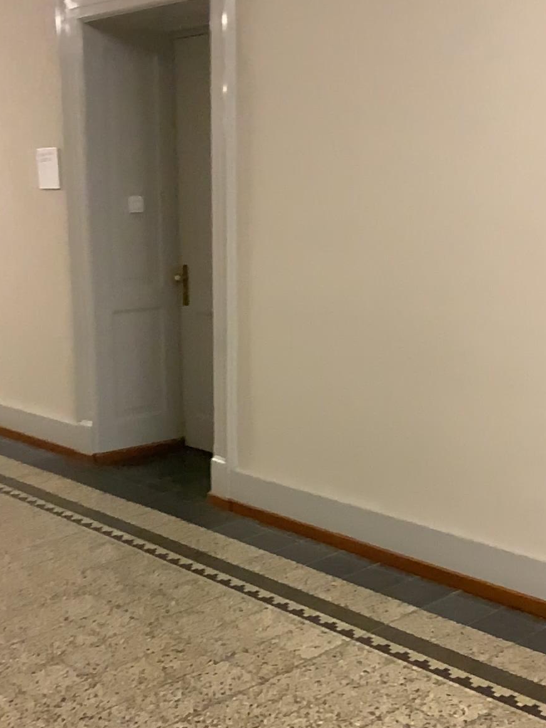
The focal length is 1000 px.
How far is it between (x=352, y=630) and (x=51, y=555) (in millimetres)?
1424

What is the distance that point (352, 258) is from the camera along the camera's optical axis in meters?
4.16

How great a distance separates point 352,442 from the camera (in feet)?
14.0

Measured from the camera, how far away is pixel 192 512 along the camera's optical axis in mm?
4724

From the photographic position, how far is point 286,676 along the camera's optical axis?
3.16 meters

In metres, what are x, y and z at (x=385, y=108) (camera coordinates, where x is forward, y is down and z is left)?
(3.96, -0.99, -0.43)

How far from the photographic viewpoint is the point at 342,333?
4.25 metres

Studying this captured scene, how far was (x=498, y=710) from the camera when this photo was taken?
2938 mm

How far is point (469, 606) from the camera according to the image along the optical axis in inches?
145

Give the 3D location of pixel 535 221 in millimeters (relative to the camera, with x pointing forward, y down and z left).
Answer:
(3542, -495, -915)

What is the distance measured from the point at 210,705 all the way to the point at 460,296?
1.78 meters

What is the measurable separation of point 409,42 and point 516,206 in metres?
0.78

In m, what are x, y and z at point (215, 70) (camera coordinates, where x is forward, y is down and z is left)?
(4.58, -1.31, 0.26)

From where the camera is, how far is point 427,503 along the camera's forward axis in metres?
4.02

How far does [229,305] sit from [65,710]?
2.24m

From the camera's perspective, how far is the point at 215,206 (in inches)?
184
